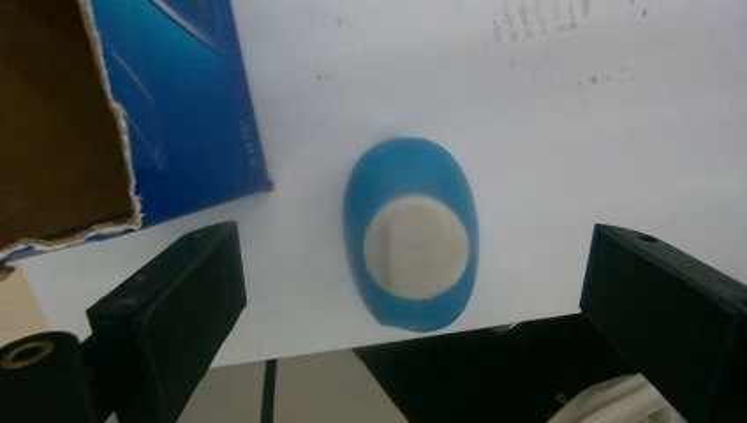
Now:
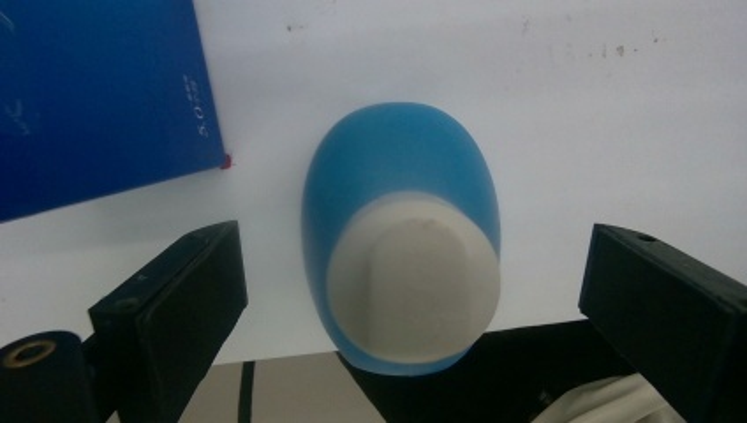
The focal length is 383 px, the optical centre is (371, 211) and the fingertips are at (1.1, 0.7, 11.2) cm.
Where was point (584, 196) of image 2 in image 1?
[572, 206]
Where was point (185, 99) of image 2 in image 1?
[240, 138]
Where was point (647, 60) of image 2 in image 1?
[618, 87]
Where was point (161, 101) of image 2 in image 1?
[224, 138]
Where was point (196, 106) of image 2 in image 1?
[248, 143]
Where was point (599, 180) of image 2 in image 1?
[585, 192]
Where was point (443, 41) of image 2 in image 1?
[441, 80]
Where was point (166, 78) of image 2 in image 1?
[225, 122]
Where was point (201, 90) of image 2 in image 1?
[251, 130]
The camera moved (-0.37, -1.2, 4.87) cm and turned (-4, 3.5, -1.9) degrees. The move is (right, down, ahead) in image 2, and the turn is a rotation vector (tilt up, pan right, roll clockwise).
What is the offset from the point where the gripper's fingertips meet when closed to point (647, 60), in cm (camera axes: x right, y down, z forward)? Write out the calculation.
Match in image 1: (618, 87)
Lens distortion: small
With the camera's turn undone = (618, 87) rotated by (4, -3.5, 1.9) degrees = (596, 70)
Disparity in x = 596 - 647 = -51 px
Pixels from centre = 596 - 371 = 225 px
Depth = (focal length * move right - pixels from centre * move ahead) / disparity = (383 * (-0.37) - 225 * 4.87) / (-51) = (-141.71 - 1095.75) / (-51) = -1237.46 / (-51) = 24.3 cm
Right of the camera: about 17.7 cm
Down from the camera: about -9.7 cm
Offset = (right, down, depth) - fingertips = (17.7, -9.7, 24.3) - (1.1, 0.7, 11.2) = (16.6, -10.4, 13.1) cm
Between the fingers? no
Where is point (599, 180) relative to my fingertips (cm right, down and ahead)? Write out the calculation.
Match in image 1: (585, 192)
Lens distortion: small
With the camera's turn undone = (585, 192) rotated by (4, -3.5, 1.9) degrees = (557, 173)
Disparity in x = 557 - 599 = -42 px
Pixels from centre = 557 - 371 = 186 px
Depth = (focal length * move right - pixels from centre * move ahead) / disparity = (383 * (-0.37) - 186 * 4.87) / (-42) = (-141.71 - 905.82) / (-42) = -1047.53 / (-42) = 24.9 cm
Right of the camera = (x - centre x) * depth / focal length = (599 - 371) * 24.9 / 383 = 14.8 cm
Down from the camera = (y - centre y) * depth / focal length = (180 - 211) * 24.9 / 383 = -2.0 cm
Offset = (right, down, depth) - fingertips = (14.8, -2.0, 24.9) - (1.1, 0.7, 11.2) = (13.7, -2.7, 13.7) cm
Between the fingers? no
